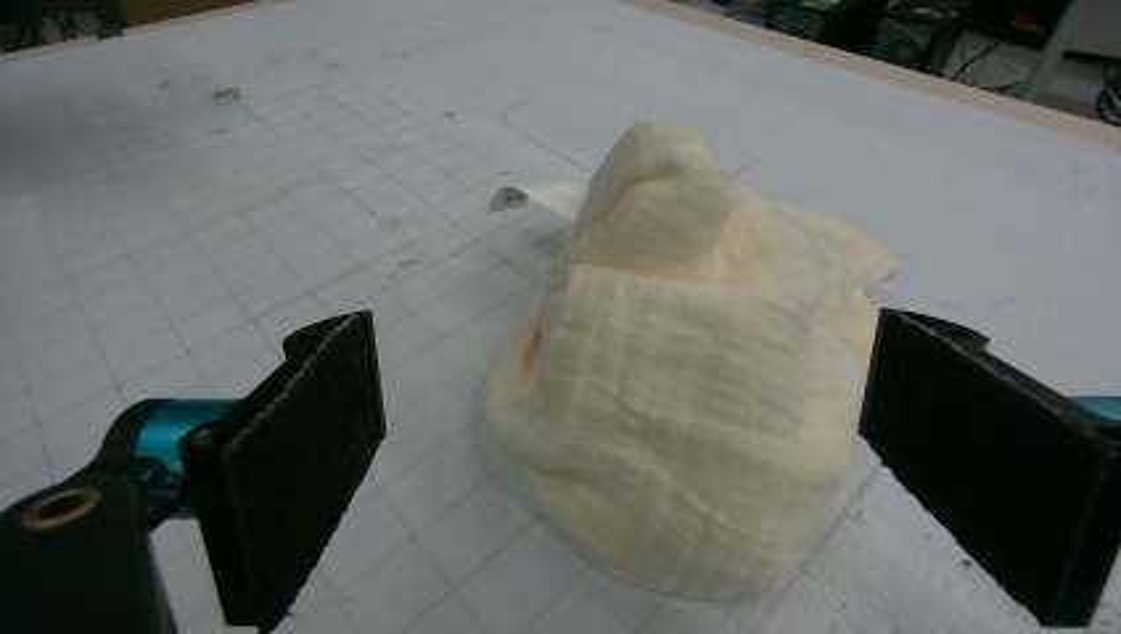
For a two-finger grasp, how wide is the cream cloth (centimetres)? Answer in JSON.
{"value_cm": 8.8}

